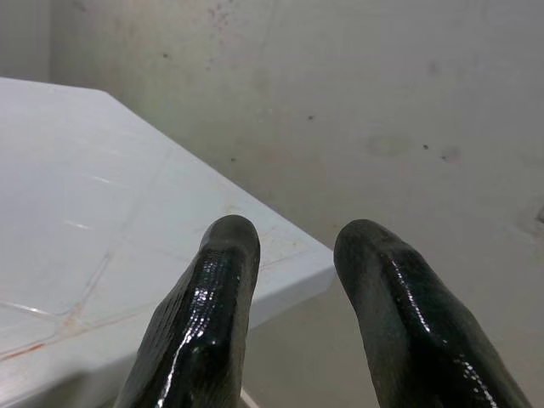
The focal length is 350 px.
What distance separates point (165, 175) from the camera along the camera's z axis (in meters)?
0.550

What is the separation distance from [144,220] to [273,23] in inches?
22.86

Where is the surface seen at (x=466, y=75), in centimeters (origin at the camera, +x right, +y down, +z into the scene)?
(28.7, -20.0, 51.8)

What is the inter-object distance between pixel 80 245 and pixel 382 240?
33.7cm

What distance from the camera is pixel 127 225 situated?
39.2 centimetres

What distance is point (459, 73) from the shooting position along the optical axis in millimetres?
523

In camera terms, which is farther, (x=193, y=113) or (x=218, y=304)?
(x=193, y=113)

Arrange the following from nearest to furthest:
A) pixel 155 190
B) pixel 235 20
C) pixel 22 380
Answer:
pixel 22 380
pixel 155 190
pixel 235 20

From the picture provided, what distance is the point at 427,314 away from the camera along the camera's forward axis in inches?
2.45

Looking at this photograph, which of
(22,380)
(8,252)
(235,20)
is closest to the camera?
(22,380)

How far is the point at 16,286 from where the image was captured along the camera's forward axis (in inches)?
10.72

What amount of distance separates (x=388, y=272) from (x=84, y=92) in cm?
97.0

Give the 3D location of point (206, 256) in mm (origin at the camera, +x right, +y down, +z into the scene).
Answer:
(-14, 10, 71)

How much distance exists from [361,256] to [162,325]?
49mm

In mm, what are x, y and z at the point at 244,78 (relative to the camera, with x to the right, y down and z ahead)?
(-76, -310, 829)

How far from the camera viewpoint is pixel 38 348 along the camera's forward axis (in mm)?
233

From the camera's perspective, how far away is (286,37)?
75.8cm

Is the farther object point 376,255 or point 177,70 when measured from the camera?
point 177,70

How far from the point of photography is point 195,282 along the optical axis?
0.212 ft

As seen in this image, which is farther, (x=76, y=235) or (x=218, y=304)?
(x=76, y=235)

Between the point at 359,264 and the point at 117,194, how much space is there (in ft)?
1.418

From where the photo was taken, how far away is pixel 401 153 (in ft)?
1.951

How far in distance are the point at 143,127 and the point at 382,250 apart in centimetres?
78.8
